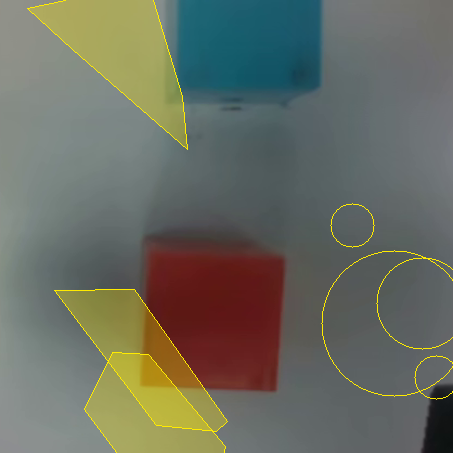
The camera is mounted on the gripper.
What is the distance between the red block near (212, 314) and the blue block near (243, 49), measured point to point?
Approx. 7.0 cm
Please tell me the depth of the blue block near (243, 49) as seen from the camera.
Approx. 17.1 cm
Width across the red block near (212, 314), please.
Approx. 3.8 cm
